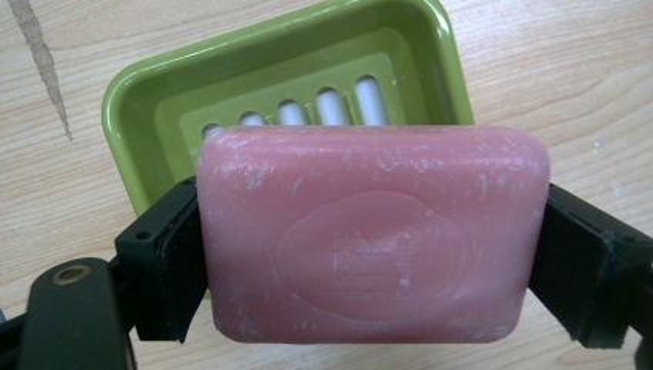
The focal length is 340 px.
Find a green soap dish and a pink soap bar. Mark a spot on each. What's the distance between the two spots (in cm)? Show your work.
Green soap dish: pixel (341, 42), depth ≈ 13.4 cm
Pink soap bar: pixel (370, 222), depth ≈ 7.1 cm
Gap in the image plane ≈ 6.5 cm
Depth gap = 13.4 - 7.1 = 6.3 cm
Straight-line distance = √(gap in the image plane² + depth gap²) = √(6.5² + 6.3²) = 9.1 cm
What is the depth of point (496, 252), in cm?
7.4
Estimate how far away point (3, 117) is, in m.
0.158
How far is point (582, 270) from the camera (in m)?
0.068
